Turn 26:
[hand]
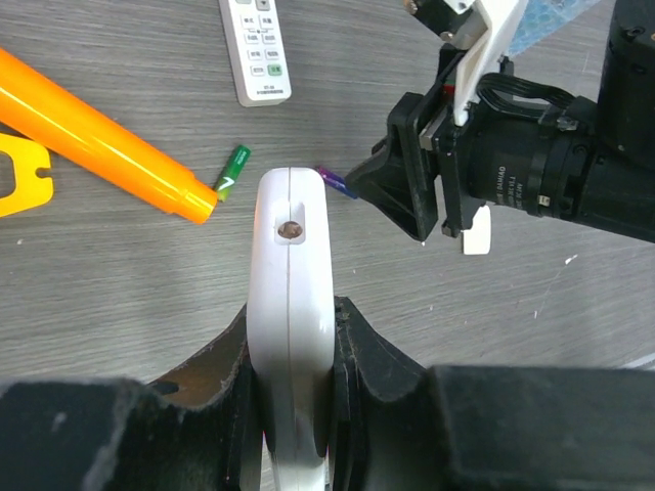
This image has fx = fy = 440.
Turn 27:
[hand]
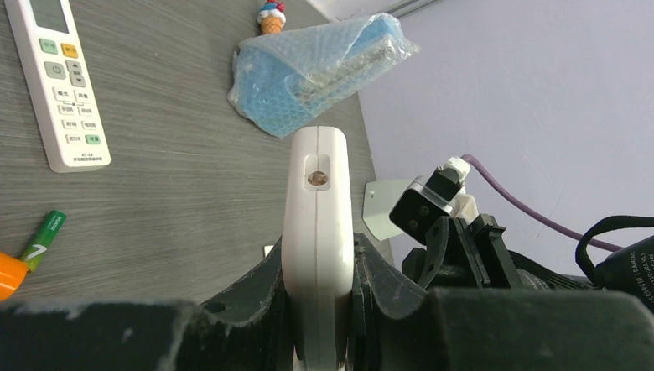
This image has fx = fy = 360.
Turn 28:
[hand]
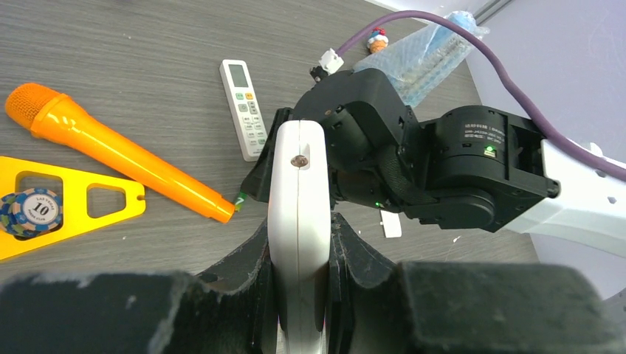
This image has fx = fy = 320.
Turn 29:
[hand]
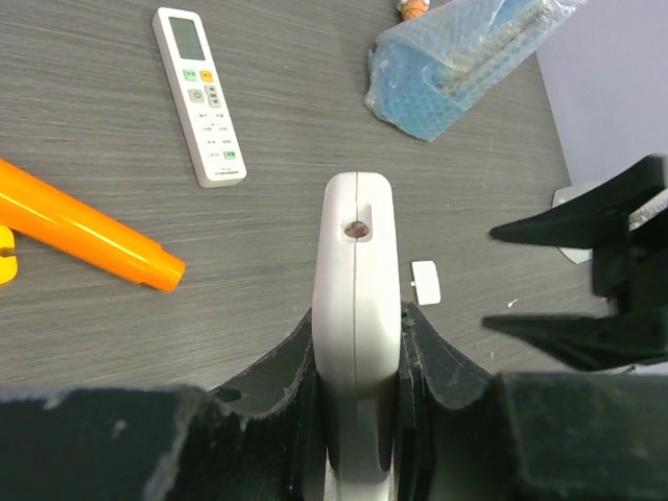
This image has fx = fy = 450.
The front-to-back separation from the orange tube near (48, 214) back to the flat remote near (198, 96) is 90 mm.
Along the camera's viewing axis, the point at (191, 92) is 372 mm out.
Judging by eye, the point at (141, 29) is 382 mm from the camera.
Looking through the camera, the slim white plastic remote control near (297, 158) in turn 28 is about 95 mm away.
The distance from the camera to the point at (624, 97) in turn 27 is 685 mm.
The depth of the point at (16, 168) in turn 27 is 246 mm.
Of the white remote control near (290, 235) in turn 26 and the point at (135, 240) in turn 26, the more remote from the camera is the point at (135, 240) in turn 26.
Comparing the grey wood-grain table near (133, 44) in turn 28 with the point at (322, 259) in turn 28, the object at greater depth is the grey wood-grain table near (133, 44) in turn 28.
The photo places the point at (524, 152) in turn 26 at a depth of 222 mm.
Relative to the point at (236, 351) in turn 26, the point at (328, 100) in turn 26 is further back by 267 mm.
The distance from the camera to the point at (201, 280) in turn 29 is 361 mm.
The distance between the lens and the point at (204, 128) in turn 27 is 410 mm.
